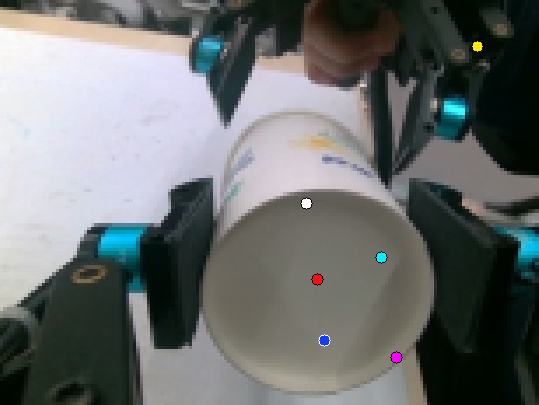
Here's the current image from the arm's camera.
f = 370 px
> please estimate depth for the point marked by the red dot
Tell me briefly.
I'd estimate 3.2 inches.
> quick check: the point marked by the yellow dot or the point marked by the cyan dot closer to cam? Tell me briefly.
The nearer one is the point marked by the cyan dot.
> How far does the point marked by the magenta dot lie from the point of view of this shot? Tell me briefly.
I'd say 3.3 inches.
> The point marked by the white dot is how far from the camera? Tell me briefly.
3.0 inches from the camera.
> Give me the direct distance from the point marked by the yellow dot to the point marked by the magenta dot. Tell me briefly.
Close to 5.2 inches.
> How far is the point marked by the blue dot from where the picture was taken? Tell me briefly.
Close to 3.3 inches.
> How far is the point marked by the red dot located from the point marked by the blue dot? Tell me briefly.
Roughly 0.6 inches in a straight line.
